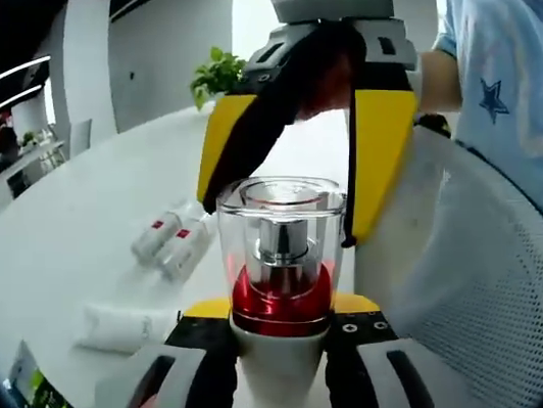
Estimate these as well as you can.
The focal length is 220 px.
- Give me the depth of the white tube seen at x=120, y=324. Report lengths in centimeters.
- 14.6 centimeters
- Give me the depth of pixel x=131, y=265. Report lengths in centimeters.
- 23.6 centimeters
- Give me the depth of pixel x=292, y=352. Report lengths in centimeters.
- 7.3 centimeters
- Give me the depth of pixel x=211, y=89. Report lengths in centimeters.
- 97.5 centimeters
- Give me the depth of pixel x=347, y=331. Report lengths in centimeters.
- 6.8 centimeters
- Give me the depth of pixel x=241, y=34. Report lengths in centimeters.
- 194.4 centimeters
